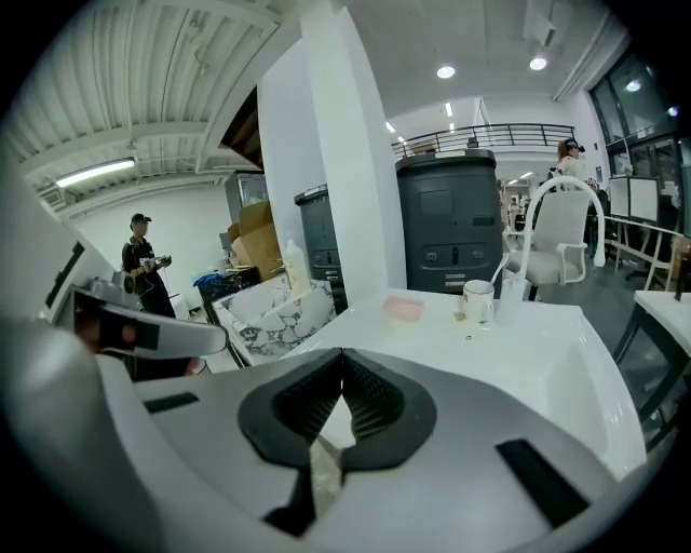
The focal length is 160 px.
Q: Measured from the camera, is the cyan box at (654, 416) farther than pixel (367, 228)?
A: no cyan box visible
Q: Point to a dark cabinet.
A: (447, 227)
